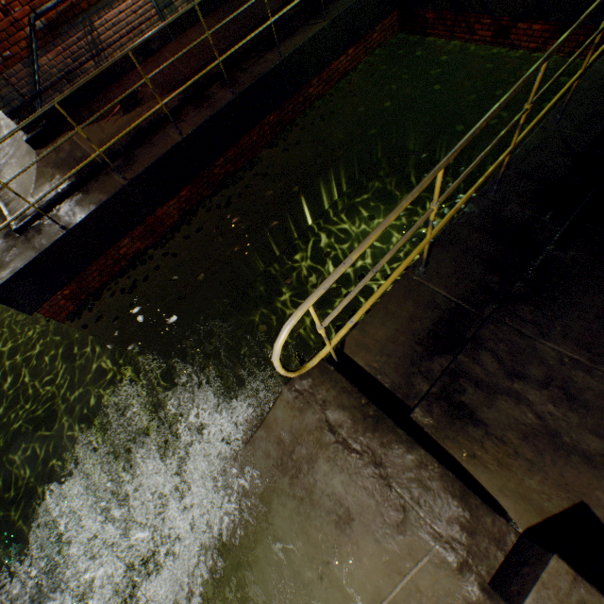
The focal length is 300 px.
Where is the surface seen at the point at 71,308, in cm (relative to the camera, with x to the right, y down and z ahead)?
(-433, 12, 567)

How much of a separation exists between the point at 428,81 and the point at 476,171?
8.99ft

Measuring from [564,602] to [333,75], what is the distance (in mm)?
8547

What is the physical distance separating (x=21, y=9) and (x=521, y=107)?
31.3 feet

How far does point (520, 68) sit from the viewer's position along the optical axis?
20.5 feet

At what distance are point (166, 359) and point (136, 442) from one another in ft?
8.17

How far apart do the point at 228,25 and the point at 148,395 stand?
30.4 ft

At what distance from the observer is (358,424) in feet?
7.55

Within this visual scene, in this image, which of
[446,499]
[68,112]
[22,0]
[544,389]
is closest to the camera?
[446,499]

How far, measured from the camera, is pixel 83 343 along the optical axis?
10445mm

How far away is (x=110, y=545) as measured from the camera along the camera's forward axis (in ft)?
24.4

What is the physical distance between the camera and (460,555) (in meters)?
1.83

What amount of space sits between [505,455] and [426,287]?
1503 millimetres

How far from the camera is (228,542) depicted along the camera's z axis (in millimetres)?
2457

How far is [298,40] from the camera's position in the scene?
5.96 metres

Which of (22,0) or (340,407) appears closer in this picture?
(340,407)

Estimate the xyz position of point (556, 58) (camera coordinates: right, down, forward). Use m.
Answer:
(4.81, -4.62, 5.71)

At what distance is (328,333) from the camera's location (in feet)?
27.7

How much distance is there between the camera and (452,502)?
196cm

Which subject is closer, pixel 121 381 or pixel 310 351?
pixel 310 351

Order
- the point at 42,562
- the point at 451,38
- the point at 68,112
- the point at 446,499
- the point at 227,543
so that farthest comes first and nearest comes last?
1. the point at 42,562
2. the point at 451,38
3. the point at 68,112
4. the point at 227,543
5. the point at 446,499

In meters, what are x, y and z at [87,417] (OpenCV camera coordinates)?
(-6.62, 3.56, 9.31)

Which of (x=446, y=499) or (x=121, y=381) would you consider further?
(x=121, y=381)
